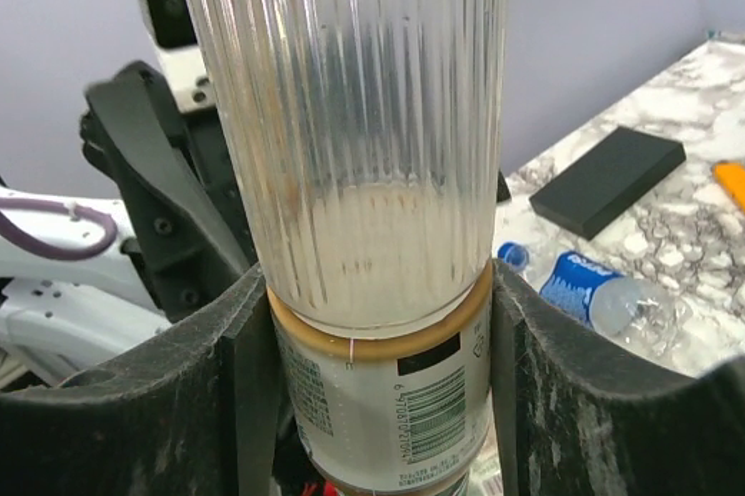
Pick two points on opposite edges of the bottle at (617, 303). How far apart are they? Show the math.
Physical size: about 11.9 cm
Edges: (555, 269), (675, 335)
Size in pixels = sqrt((675 - 555)^2 + (335 - 269)^2) = 137 px
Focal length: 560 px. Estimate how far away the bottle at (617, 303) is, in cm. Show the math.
Depth = focal length * physical size / size in pixels = 560 * 11.9 / 137 = 48.6 cm
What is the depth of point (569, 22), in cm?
80.0
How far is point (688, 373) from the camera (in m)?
0.448
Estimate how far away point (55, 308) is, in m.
0.452
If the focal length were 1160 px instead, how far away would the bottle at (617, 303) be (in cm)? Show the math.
Depth = focal length * physical size / size in pixels = 1160 * 11.9 / 137 = 100.8 cm
